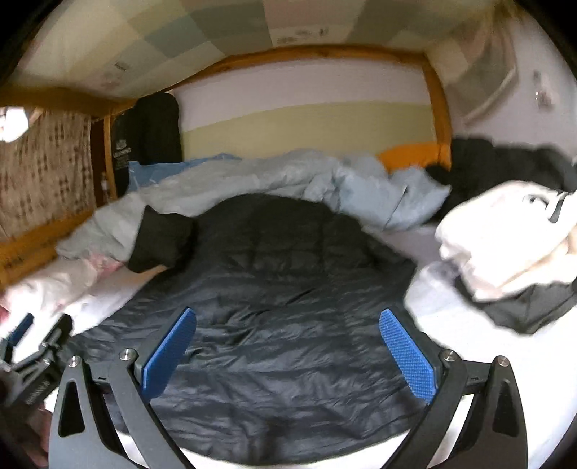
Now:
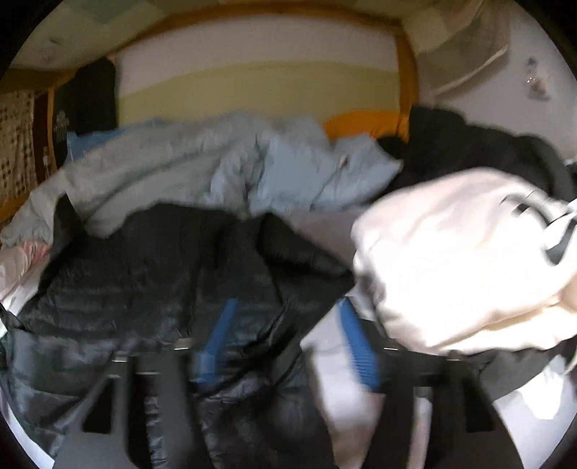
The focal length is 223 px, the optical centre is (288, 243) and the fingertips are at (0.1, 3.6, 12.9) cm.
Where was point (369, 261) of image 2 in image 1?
[457, 245]
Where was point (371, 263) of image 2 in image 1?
[459, 246]
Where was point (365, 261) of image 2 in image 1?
[453, 246]
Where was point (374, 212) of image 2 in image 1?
[448, 218]
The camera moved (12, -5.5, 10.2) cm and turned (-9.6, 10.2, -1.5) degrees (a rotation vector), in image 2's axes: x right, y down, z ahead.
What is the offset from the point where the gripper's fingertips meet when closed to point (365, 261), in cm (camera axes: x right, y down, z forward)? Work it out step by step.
In image 1: (453, 246)
Lens distortion: large, but it has little effect on this depth
Without the rotation = (453, 246) rotated by (9.6, -10.2, 1.5) degrees = (400, 213)
Disparity in y = 213 - 261 = -48 px
Pixels from centre = 213 - 243 = -30 px
Depth = (focal length * move down - pixels from centre * move ahead) / disparity = (223 * (-5.5) - (-30) * 10.2) / (-48) = (-1226.5 - (-306)) / (-48) = -920.5 / (-48) = 19.2 cm
Right of the camera ~ 7.0 cm
Down from the camera ~ 1.6 cm
From the fingertips = (right, down, depth) - fingertips = (7.0, 1.6, 19.2) - (0.1, 3.6, 12.9) = (6.9, -2.0, 6.3) cm
Would closing now pinch that exact spot? no
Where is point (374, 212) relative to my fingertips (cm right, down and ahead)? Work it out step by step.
In image 1: (448, 218)
Lens distortion: too large to triangulate
Depth ~ 21.9 cm
Right of the camera ~ 9.0 cm
Down from the camera ~ -3.3 cm
From the fingertips = (right, down, depth) - fingertips = (9.0, -3.3, 21.9) - (0.1, 3.6, 12.9) = (8.9, -6.9, 9.0) cm
Would closing now pinch that exact spot? no
